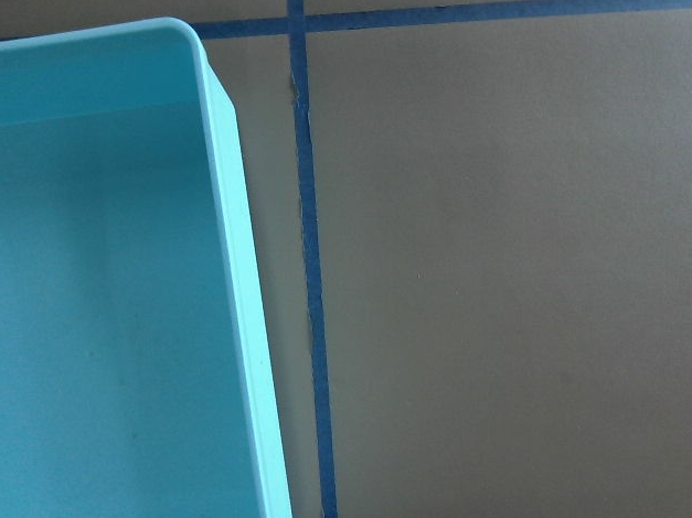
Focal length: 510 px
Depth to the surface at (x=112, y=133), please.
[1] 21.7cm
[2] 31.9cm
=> [2] 31.9cm
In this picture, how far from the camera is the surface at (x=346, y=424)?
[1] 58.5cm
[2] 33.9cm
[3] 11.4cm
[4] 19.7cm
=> [2] 33.9cm
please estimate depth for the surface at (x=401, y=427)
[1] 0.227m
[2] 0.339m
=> [2] 0.339m
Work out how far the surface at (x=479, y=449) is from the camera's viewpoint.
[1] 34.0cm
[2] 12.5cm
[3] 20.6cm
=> [1] 34.0cm
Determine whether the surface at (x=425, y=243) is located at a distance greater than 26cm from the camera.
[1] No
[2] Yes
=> [2] Yes
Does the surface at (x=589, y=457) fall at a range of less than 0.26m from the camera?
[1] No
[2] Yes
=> [1] No
